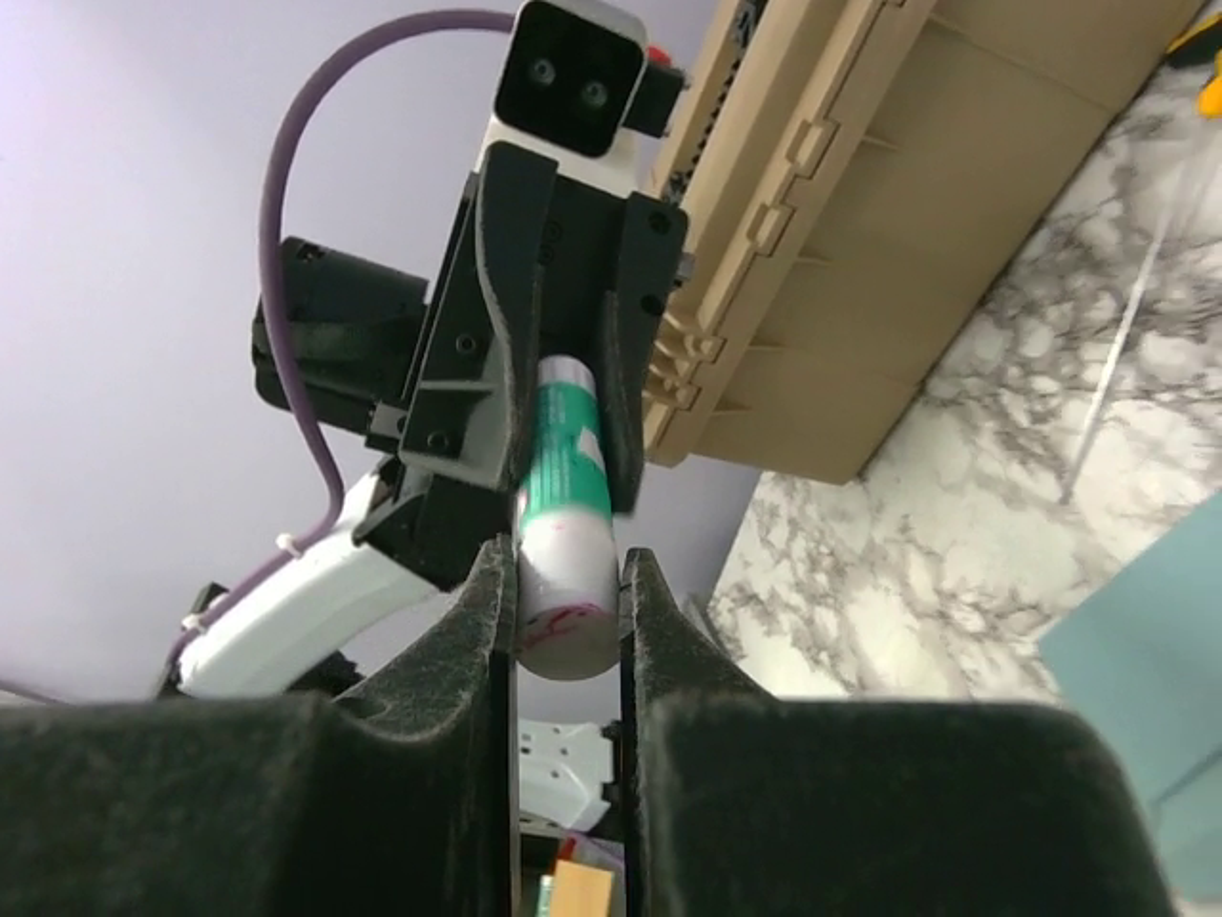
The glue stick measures 1.8 centimeters across.
